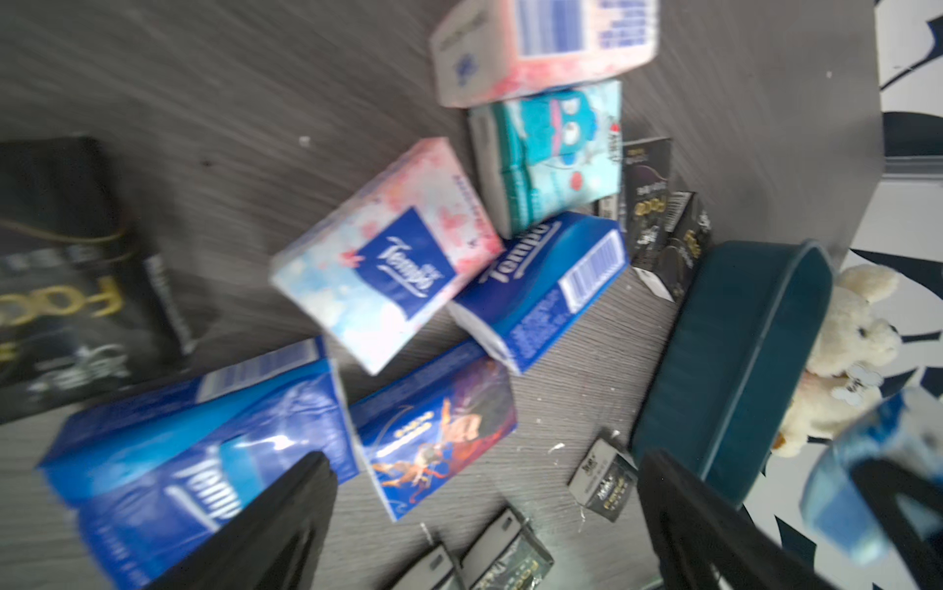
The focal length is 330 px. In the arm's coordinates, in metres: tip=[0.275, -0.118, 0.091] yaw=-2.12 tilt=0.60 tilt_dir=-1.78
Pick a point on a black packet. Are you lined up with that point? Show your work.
Black packet: at (93, 326)
Spot straight below the gripper: (389, 356)
Gap right in the image ≈ -0.083 m
Gap up in the image ≈ 0.042 m
Image right, in the arm's axes = (cos(yaw), sin(yaw)) = (cos(-2.12), sin(-2.12)) = (-0.522, -0.853)
Image up, in the arm's axes = (-sin(yaw), cos(yaw)) = (0.853, -0.522)
Move = gap right × image right + gap up × image up = -0.083 × (-0.522, -0.853) + 0.042 × (0.853, -0.522) = (0.079, 0.049) m
Target = tip + move = (0.275, -0.118) + (0.079, 0.049) = (0.354, -0.069) m
Distance to move = √(0.079² + 0.049²) = 0.093 m
Lined up (within 0.02 m)? 0.093 ≥ 0.02, so no
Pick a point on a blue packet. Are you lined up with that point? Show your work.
Blue packet: at (538, 287)
Spot straight below the gripper: (389, 356)
Gap right in the image ≈ 0.048 m
Gap up in the image ≈ 0.037 m
Image right, in the arm's axes = (cos(yaw), sin(yaw)) = (cos(-2.12), sin(-2.12)) = (-0.522, -0.853)
Image up, in the arm's axes = (-sin(yaw), cos(yaw)) = (0.853, -0.522)
Move = gap right × image right + gap up × image up = 0.048 × (-0.522, -0.853) + 0.037 × (0.853, -0.522) = (0.007, -0.060) m
Target = tip + move = (0.275, -0.118) + (0.007, -0.060) = (0.282, -0.178) m
Distance to move = √(0.007² + (-0.060)²) = 0.060 m
Lined up (within 0.02 m)? 0.060 ≥ 0.02, so no
